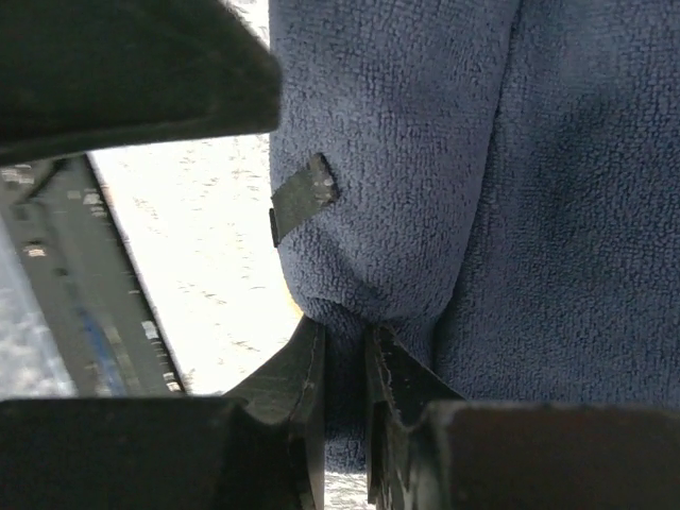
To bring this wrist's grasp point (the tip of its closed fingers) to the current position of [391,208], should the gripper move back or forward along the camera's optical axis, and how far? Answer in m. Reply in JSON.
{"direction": "back", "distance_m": 0.045}

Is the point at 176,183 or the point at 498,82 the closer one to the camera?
the point at 498,82

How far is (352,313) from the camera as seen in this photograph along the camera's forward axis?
4.61 inches

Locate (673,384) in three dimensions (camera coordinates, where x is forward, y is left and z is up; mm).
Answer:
(117, -88, -34)

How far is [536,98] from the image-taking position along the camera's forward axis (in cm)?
11.7

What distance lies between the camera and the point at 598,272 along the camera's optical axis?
119mm

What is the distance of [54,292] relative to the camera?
297 mm

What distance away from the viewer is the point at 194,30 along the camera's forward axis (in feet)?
0.211

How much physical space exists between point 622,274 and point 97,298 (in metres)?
0.269

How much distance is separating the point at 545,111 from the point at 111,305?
250mm

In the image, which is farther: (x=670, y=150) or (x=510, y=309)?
(x=510, y=309)

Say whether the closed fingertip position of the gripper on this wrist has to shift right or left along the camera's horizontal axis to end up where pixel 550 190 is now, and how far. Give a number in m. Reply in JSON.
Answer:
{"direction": "right", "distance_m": 0.053}

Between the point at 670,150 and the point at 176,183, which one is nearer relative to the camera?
the point at 670,150

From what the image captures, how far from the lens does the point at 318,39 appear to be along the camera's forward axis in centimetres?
9.5

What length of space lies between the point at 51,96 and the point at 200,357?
0.193 meters

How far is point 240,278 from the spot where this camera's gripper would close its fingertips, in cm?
7.4

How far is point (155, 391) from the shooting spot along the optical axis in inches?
10.53

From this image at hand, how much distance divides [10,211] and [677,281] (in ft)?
1.157

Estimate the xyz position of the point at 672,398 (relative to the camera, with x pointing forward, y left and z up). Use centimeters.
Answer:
(11.9, -8.8, -3.8)

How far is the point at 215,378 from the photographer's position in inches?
9.22

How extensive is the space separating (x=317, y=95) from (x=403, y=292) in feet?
0.166

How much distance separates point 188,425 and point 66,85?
52 millimetres

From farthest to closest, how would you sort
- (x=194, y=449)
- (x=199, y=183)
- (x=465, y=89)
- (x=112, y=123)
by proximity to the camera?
1. (x=199, y=183)
2. (x=465, y=89)
3. (x=112, y=123)
4. (x=194, y=449)

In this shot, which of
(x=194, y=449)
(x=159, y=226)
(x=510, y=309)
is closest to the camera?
(x=194, y=449)

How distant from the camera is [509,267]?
0.130 meters

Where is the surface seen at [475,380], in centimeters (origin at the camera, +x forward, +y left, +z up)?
(14.0, -4.2, -3.9)

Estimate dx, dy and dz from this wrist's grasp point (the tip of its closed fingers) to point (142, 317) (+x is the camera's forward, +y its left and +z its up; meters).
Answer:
(0.107, 0.111, -0.015)
